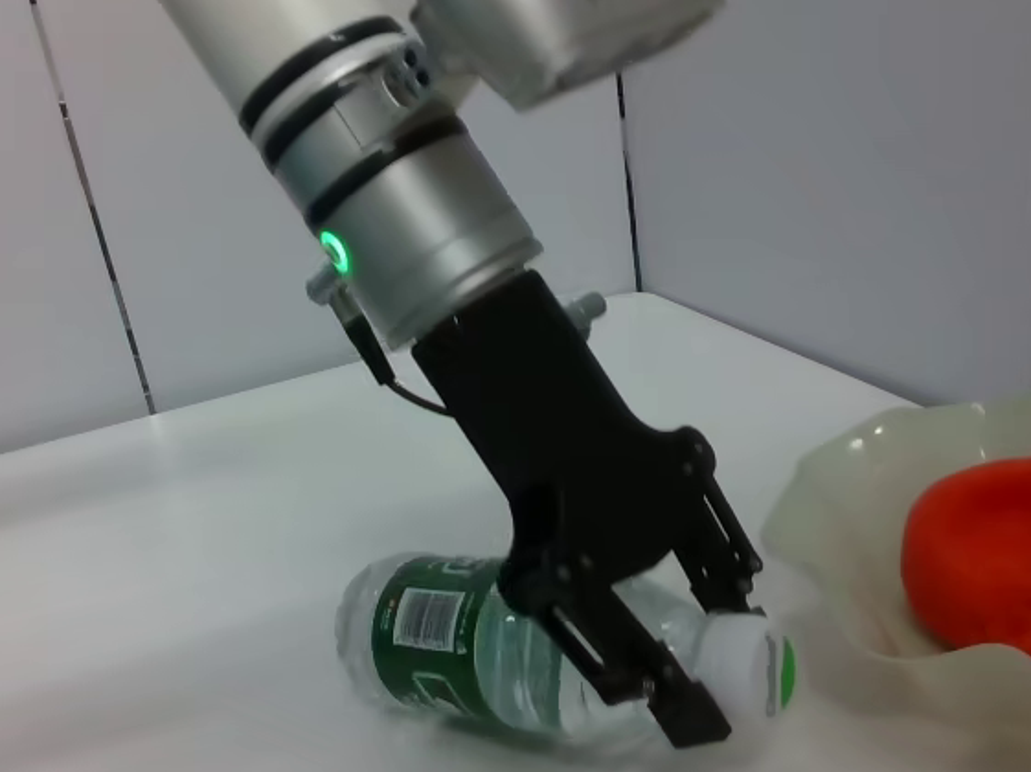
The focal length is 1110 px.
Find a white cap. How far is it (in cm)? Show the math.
Location: (743, 668)
Endpoints: (745, 614), (745, 726)
Size in the image = 726 - 614 = 112 px
Real size ≈ 3.2 cm
Depth = focal length · real size / size in the image = 1110 · 3.2 / 112 = 31.7 cm
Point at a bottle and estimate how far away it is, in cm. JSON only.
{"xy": [429, 635], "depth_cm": 39.9}
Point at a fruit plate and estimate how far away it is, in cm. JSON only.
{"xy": [837, 521], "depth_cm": 45.2}
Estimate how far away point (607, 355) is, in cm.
79.0
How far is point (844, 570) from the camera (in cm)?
43.1
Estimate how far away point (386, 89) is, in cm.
31.2
